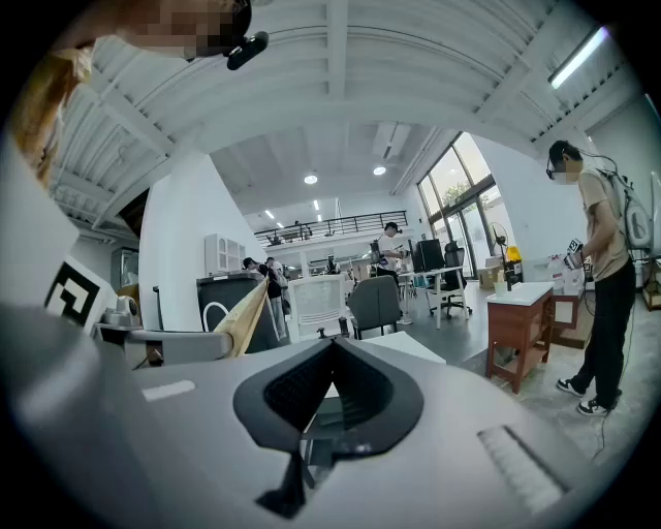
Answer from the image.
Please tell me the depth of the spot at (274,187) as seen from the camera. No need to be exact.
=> 19 feet.
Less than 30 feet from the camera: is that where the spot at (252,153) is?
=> Yes.
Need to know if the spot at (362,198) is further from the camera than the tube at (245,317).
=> Yes.
